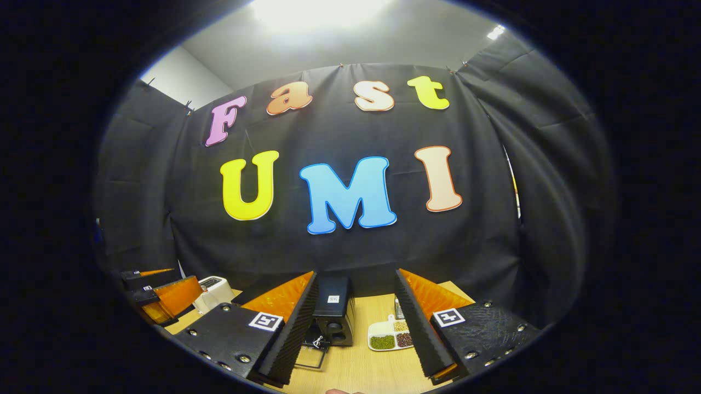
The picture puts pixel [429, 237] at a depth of 669 mm.
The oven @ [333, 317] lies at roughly 323 mm from the camera.
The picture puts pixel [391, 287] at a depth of 659 mm.
